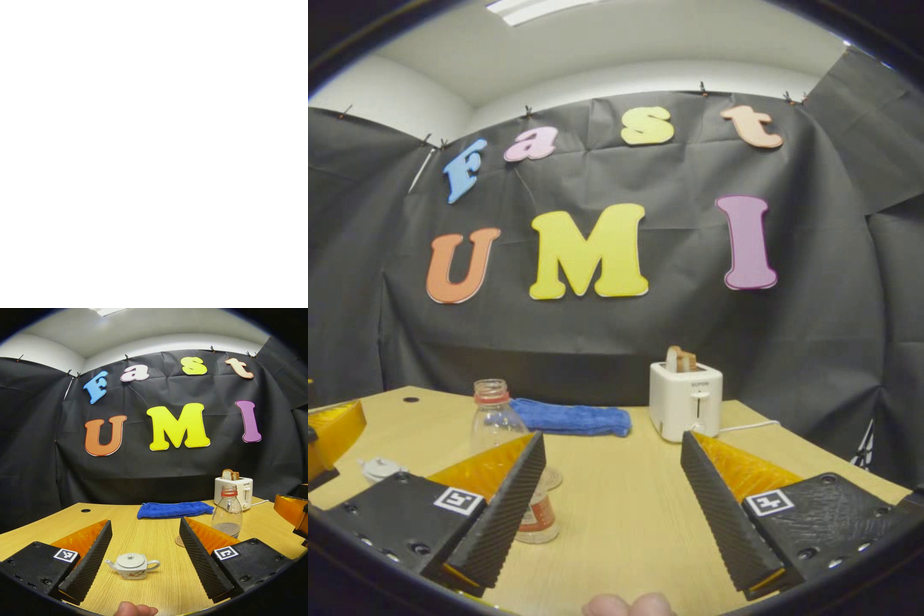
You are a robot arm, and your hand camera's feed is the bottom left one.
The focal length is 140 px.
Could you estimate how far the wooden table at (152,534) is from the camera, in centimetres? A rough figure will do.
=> Approximately 39 centimetres.
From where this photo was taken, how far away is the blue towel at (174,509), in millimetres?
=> Approximately 563 millimetres.
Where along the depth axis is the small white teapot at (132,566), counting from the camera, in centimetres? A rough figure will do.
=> Approximately 16 centimetres.
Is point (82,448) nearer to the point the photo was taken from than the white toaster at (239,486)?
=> No.
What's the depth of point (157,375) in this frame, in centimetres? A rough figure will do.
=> Approximately 79 centimetres.
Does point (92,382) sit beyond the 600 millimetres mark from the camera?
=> Yes.
